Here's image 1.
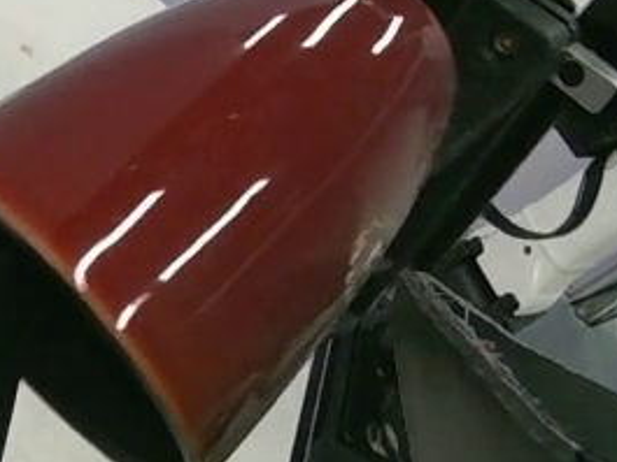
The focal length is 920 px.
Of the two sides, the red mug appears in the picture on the left.
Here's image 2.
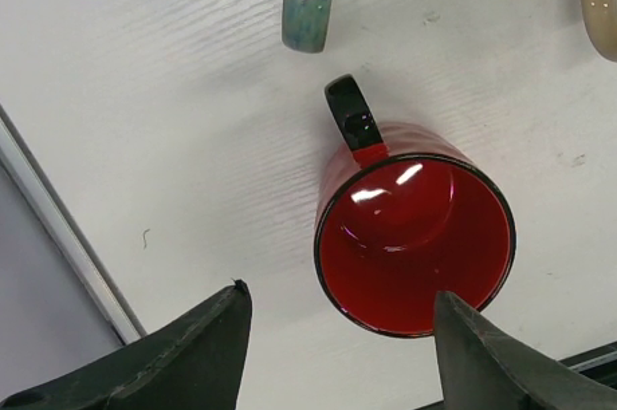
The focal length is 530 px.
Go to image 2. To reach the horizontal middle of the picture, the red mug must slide left.
